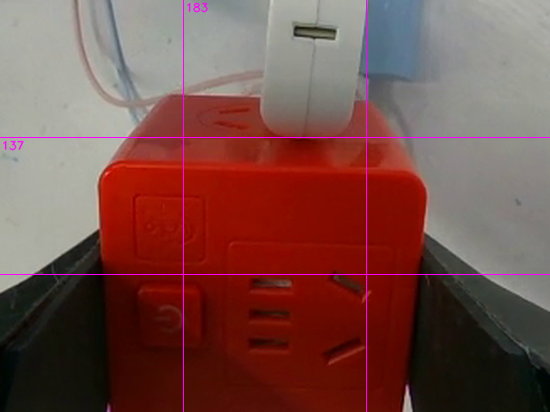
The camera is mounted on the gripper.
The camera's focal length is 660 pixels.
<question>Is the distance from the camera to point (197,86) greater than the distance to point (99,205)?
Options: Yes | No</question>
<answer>Yes</answer>
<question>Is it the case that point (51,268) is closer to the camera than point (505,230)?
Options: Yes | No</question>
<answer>Yes</answer>
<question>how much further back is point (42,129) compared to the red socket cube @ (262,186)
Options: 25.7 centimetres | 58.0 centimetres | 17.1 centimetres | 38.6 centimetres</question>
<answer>25.7 centimetres</answer>
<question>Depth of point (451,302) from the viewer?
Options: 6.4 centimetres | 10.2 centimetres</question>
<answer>10.2 centimetres</answer>
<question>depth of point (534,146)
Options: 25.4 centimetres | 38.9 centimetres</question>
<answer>25.4 centimetres</answer>
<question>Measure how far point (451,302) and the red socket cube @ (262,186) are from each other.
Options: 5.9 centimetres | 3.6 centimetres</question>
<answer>3.6 centimetres</answer>
